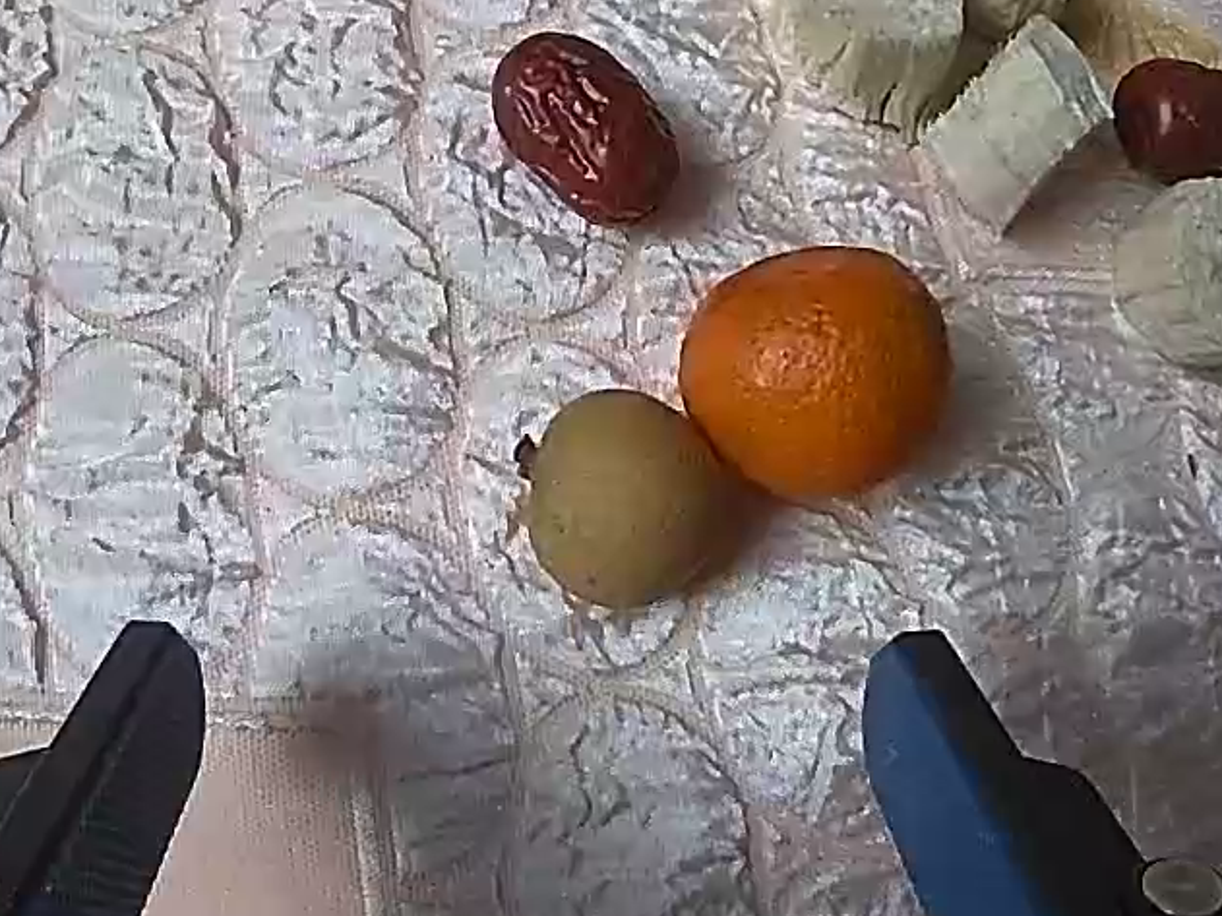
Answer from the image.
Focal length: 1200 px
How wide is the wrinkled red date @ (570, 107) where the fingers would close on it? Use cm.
My estimate is 1.8 cm.
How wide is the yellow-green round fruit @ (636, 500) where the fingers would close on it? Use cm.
My estimate is 2.3 cm.
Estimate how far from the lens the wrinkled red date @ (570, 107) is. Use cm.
Looks like 15.1 cm.
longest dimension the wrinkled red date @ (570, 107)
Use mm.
28 mm end to end.
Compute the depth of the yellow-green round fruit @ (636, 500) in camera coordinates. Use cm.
The yellow-green round fruit @ (636, 500) sits about 13.1 cm away.
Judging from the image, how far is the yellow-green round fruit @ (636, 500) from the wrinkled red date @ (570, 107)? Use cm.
Straight line: 5.3 cm.
